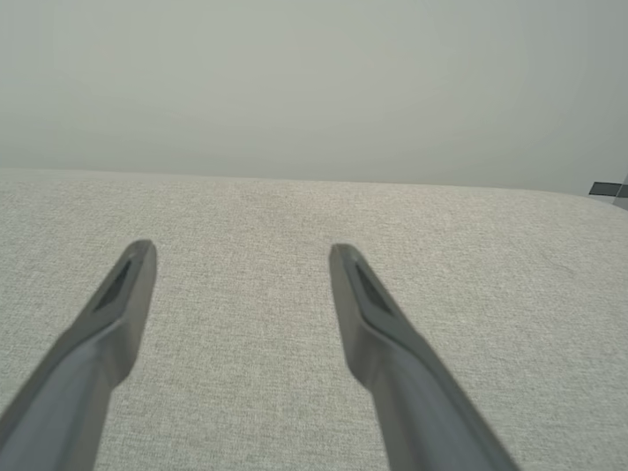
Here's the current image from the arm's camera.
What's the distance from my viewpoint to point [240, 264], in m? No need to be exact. 0.33 metres from the camera.
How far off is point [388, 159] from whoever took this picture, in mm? It's roughly 654 millimetres from the lens.
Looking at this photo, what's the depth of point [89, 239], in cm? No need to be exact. Estimated at 33 centimetres.
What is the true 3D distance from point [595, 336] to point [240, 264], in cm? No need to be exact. Just about 24 centimetres.
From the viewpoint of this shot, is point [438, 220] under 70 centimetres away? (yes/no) Yes.
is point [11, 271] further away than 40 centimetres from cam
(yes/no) No.
